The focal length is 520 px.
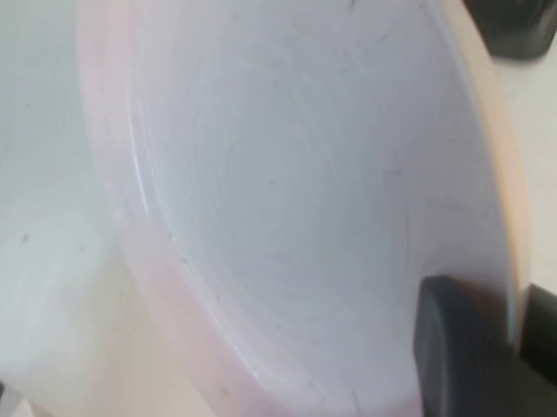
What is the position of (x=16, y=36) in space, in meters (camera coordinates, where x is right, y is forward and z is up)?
(-0.310, 0.645, 0.217)

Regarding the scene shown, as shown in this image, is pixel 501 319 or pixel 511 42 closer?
pixel 501 319

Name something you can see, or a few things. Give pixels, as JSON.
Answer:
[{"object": "plate", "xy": [287, 208]}]

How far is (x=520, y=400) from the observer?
6.7 centimetres

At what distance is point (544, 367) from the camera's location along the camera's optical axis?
9.6 cm

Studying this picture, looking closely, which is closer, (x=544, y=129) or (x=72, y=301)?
(x=544, y=129)

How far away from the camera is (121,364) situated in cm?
46.3

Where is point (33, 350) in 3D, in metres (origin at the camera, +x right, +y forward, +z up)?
(-0.228, 0.508, -0.131)

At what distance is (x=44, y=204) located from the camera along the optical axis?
1.809ft

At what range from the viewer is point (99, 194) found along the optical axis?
0.524 meters

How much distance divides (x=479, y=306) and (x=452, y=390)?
0.049 m

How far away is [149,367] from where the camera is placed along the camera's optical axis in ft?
1.477

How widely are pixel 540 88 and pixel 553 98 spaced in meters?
0.012

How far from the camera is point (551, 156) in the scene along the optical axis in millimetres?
361

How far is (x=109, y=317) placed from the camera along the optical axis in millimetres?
481

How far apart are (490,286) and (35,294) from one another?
0.505 m

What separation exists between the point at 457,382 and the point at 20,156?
0.602 m

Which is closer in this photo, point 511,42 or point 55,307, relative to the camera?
point 511,42
